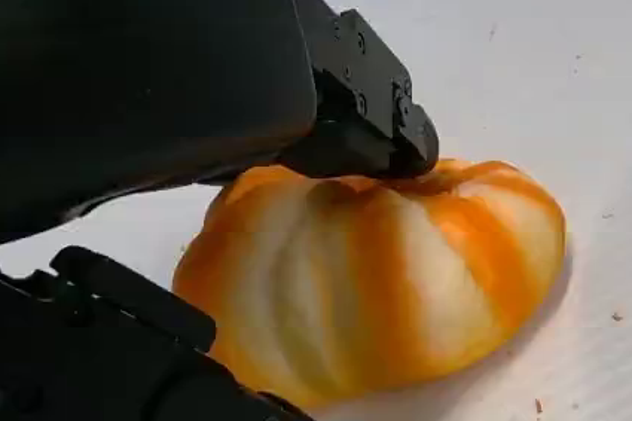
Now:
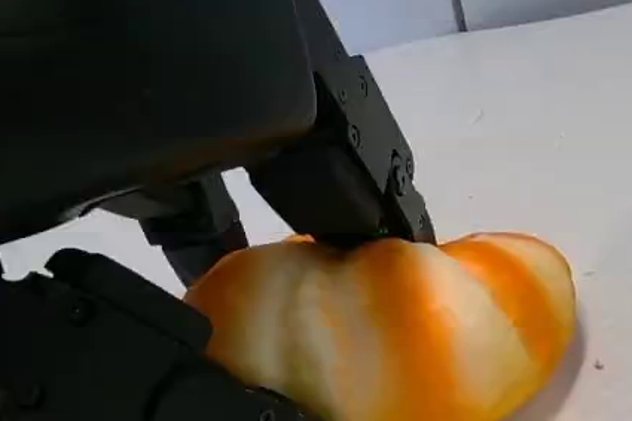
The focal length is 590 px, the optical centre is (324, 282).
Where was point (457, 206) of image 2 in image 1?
[471, 137]
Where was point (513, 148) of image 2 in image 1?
[530, 70]
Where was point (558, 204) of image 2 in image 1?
[577, 137]
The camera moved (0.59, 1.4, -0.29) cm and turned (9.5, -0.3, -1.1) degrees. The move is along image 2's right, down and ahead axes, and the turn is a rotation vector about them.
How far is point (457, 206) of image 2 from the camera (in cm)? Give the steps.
In image 1: (471, 137)
Lens distortion: small
With the camera's turn undone = (471, 137) rotated by (-9.5, 0.3, 1.1) degrees = (472, 240)
Parallax in y = 240 - 206 = 34 px
Pixels from centre = 240 - 282 = -42 px
Depth = (focal length · move down - pixels from centre · move ahead) / parallax = (590 · 1.4 - (-42) · (-0.29)) / 34 = (826 - 12.18) / 34 = 813.82 / 34 = 23.9 cm
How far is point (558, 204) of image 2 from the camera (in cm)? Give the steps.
In image 1: (577, 137)
Lens distortion: small
With the camera's turn undone = (577, 137) rotated by (-9.5, 0.3, 1.1) degrees = (576, 242)
Parallax in y = 242 - 204 = 38 px
Pixels from centre = 242 - 282 = -40 px
Depth = (focal length · move down - pixels from centre · move ahead) / parallax = (590 · 1.4 - (-40) · (-0.29)) / 38 = (826 - 11.6) / 38 = 814.4 / 38 = 21.4 cm
